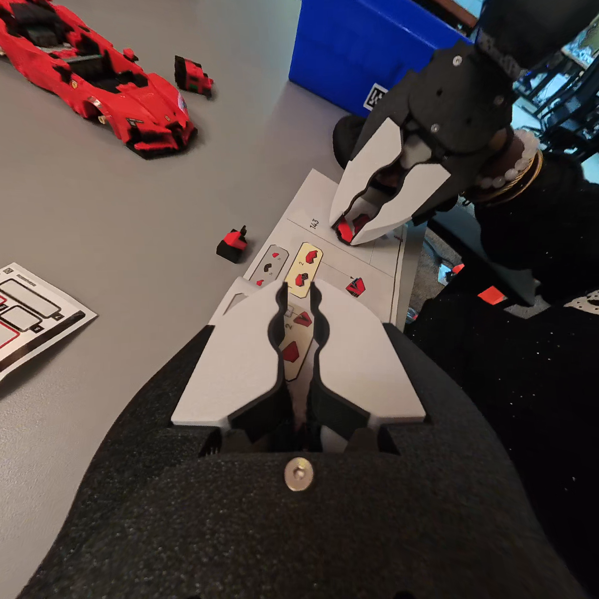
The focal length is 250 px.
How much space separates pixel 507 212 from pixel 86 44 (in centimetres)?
45.1

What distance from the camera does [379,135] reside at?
0.201 metres

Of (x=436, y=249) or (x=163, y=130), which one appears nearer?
(x=163, y=130)

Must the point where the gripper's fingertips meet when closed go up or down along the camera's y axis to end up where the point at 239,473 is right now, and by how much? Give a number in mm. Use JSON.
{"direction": "down", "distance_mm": 43}

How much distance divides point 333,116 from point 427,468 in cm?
42.1

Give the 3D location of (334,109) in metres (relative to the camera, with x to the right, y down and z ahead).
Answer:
(0.051, -0.277, 0.366)

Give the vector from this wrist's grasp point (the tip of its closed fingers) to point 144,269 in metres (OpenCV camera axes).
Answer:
(-0.099, -0.011, 0.017)

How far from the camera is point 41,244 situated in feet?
0.480

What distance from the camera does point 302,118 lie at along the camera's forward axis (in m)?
0.322

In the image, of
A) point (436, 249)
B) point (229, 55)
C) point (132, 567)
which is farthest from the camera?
point (436, 249)

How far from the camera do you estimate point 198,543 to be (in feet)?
0.136

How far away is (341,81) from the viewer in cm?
34.6

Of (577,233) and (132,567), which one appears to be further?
(577,233)

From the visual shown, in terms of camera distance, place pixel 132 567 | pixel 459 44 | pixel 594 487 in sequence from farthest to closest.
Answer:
pixel 459 44
pixel 594 487
pixel 132 567

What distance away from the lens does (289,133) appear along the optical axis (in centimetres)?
29.6

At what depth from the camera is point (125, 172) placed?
0.190m

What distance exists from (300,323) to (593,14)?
18.5cm

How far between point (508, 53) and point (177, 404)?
0.234m

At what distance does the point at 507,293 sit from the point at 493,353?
0.225 metres

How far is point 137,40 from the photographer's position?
10.76 inches

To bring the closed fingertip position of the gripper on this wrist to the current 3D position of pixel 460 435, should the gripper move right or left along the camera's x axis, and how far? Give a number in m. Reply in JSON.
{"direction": "right", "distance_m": 0.039}

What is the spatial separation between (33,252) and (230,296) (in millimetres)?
114

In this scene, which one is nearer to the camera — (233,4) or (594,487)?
(594,487)

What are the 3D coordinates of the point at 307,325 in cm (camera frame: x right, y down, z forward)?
(0.5, 1.6, 15.6)

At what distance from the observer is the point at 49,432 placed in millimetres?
112

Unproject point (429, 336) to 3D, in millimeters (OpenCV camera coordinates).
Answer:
(146, 41, 282)

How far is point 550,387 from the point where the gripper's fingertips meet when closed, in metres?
0.218
